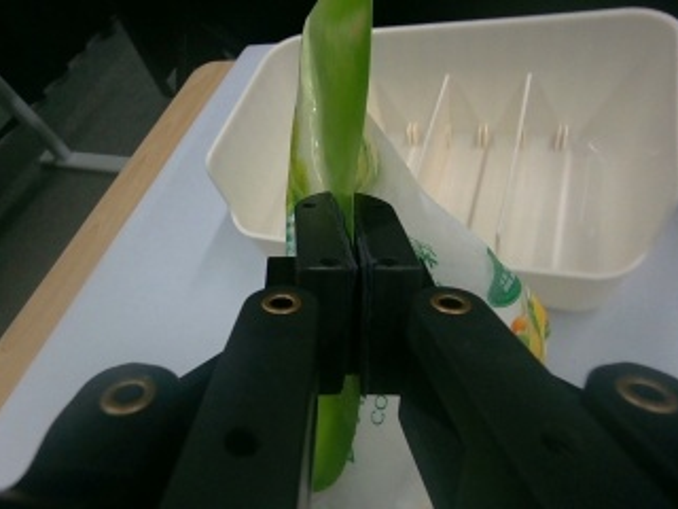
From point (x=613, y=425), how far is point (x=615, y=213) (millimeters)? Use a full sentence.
The distance from point (x=613, y=425) to point (x=615, y=213) is 268 mm.
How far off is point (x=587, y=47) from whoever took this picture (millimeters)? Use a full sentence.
The range from the camera to point (x=587, y=47) is 261 mm.
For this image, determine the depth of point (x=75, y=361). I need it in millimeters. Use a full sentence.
The distance between the lens and point (x=75, y=361) is 326 mm.
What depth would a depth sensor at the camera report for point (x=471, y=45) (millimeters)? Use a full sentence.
From the viewpoint of this photo, point (x=471, y=45) is 280 mm away.
